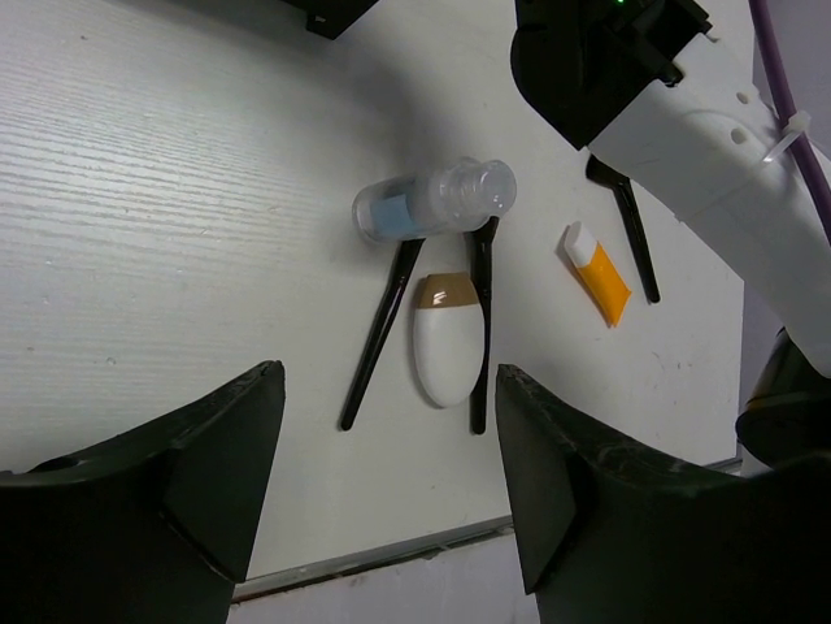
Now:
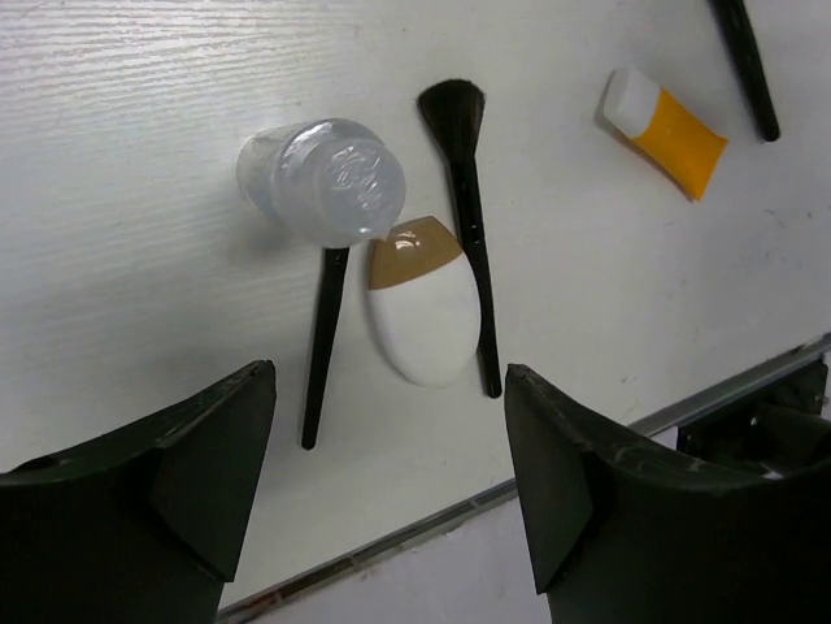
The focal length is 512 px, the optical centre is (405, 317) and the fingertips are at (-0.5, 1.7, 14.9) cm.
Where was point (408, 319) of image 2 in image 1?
[437, 338]
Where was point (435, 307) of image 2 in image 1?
[457, 335]
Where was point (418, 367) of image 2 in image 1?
[436, 382]
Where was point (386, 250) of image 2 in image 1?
[434, 286]
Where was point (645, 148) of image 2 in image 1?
[585, 279]
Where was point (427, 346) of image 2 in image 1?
[447, 365]
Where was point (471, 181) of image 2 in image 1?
[488, 259]
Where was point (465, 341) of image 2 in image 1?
[470, 372]
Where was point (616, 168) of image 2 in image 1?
[567, 288]
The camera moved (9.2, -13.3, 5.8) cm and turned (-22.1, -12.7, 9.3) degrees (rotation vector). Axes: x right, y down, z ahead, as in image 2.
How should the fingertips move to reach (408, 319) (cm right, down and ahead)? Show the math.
Match in image 1: (437, 338)
Lens distortion: small
Corrected for the turn = (437, 338) rotated by (22.1, 12.7, -9.3) degrees = (547, 113)
Shift in y = 113 - 319 = -206 px
Pixels from centre = 113 - 317 = -204 px
Depth = (focal length * move down - pixels from centre * move ahead) / shift = (512 * (-13.3) - (-204) * 5.8) / (-206) = (-6809.6 - (-1183.2)) / (-206) = -5626.4 / (-206) = 27.3 cm
Right of the camera = (x - centre x) * depth / focal length = (408 - 405) * 27.3 / 512 = 0.2 cm
Down from the camera = (y - centre y) * depth / focal length = (319 - 317) * 27.3 / 512 = 0.1 cm
From the fingertips = (right, down, depth) - fingertips = (0.2, 0.1, 27.3) - (-0.5, 1.7, 14.9) = (0.7, -1.6, 12.4) cm
Between the fingers? no
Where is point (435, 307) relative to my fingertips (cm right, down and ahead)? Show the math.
Match in image 1: (457, 335)
Lens distortion: small
Corrected for the turn = (457, 335) rotated by (22.1, 12.7, -9.3) degrees = (570, 105)
Shift in y = 105 - 307 = -202 px
Pixels from centre = 105 - 317 = -212 px
Depth = (focal length * move down - pixels from centre * move ahead) / shift = (512 * (-13.3) - (-212) * 5.8) / (-202) = (-6809.6 - (-1229.6)) / (-202) = -5580 / (-202) = 27.6 cm
Right of the camera = (x - centre x) * depth / focal length = (435 - 405) * 27.6 / 512 = 1.6 cm
Down from the camera = (y - centre y) * depth / focal length = (307 - 317) * 27.6 / 512 = -0.5 cm
From the fingertips = (right, down, depth) - fingertips = (1.6, -0.5, 27.6) - (-0.5, 1.7, 14.9) = (2.1, -2.2, 12.7) cm
Between the fingers? no
